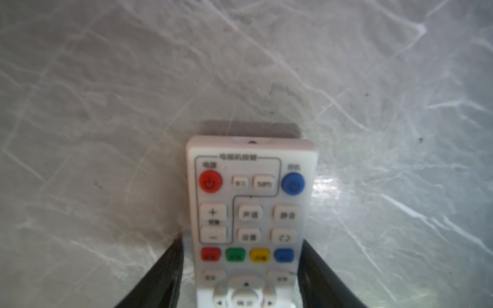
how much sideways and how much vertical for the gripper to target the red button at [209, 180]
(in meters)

left by 0.010 m, up by 0.050 m

